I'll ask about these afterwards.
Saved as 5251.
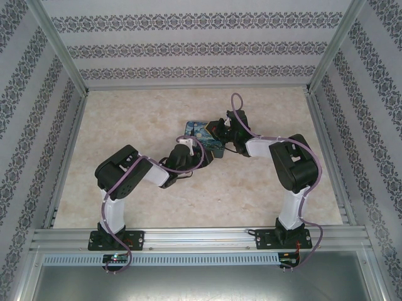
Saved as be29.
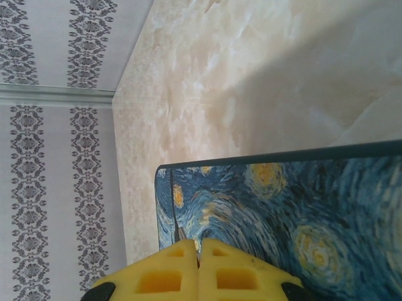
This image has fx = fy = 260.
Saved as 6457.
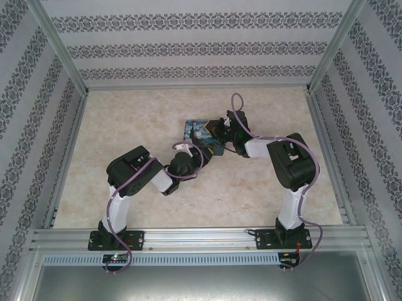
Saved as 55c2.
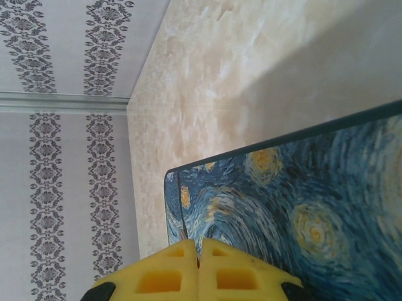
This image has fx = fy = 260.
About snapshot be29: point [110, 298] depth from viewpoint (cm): 5.8
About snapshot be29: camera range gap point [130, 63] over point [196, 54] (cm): 24.1
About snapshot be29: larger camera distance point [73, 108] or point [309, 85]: point [73, 108]
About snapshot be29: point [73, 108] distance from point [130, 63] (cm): 28.8
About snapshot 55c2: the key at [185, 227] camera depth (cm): 13.7
